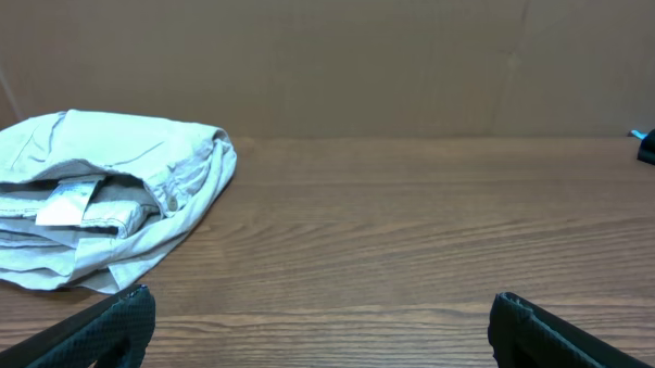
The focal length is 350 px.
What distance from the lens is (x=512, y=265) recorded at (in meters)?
0.358

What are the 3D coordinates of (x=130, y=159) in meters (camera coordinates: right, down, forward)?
(-0.235, -0.030, 0.417)

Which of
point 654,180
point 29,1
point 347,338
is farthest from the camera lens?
point 654,180

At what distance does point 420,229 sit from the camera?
40.4 cm

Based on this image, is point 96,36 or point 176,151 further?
point 96,36

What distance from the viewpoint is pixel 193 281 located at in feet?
1.065

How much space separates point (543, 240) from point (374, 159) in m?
0.256

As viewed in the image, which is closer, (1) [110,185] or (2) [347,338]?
(2) [347,338]

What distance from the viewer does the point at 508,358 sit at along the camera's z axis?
87 millimetres

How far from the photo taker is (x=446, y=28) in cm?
55.1

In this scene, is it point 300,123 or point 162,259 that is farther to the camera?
point 300,123

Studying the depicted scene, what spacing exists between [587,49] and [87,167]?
0.758m

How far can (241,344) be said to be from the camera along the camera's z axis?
271 millimetres

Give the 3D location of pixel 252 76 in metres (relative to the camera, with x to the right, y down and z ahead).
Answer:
(-0.120, -0.172, 0.560)

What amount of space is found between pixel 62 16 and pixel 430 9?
536 millimetres

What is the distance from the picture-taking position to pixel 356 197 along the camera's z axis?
45.9cm

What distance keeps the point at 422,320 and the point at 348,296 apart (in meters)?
0.065

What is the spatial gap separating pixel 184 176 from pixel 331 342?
0.794ft

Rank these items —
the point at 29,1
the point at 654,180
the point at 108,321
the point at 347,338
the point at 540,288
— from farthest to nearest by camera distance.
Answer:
the point at 654,180 > the point at 29,1 > the point at 540,288 > the point at 347,338 > the point at 108,321

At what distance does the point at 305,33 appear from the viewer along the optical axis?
0.533 meters

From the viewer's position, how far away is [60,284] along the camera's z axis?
295 mm

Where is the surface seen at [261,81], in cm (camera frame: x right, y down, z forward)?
(-10.7, -16.4, 56.6)

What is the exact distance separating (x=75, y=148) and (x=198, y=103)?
0.671 ft
